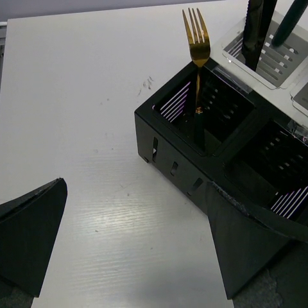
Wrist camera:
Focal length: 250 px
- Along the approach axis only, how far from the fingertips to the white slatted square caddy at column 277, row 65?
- approx. 22.4 cm
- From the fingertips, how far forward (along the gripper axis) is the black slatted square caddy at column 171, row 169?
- approx. 9.9 cm
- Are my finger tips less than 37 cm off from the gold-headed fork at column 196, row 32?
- yes
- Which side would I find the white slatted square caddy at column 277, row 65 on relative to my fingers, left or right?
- right
